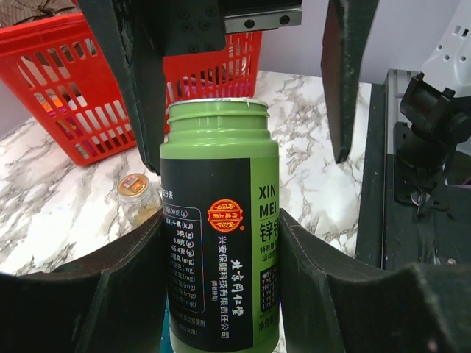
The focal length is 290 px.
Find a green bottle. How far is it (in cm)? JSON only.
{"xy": [220, 220], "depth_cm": 10.1}
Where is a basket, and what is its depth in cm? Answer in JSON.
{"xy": [43, 109], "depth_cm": 40.6}
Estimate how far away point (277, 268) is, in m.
0.117
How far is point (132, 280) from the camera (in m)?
0.087
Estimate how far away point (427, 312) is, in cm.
3.3
